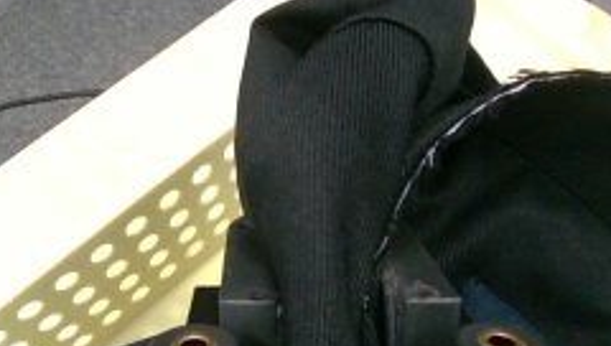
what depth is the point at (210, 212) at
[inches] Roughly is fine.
9 in

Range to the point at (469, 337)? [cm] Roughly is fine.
7 cm

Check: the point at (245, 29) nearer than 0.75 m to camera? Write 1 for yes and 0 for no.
1

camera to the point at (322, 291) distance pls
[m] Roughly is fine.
0.08 m

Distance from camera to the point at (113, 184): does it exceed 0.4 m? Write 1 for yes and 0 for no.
0

